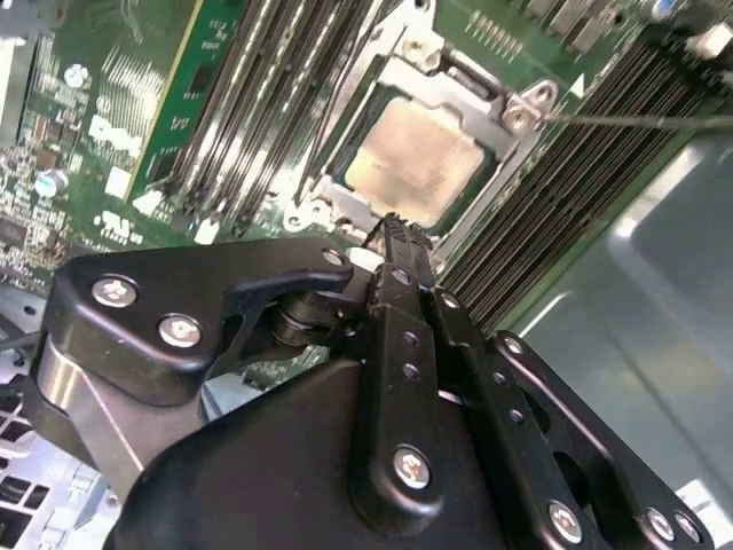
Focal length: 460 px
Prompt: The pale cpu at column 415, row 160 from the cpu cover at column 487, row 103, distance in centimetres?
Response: 3.3

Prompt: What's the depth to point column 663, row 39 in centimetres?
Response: 15.4

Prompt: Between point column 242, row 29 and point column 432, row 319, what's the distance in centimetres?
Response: 11.6

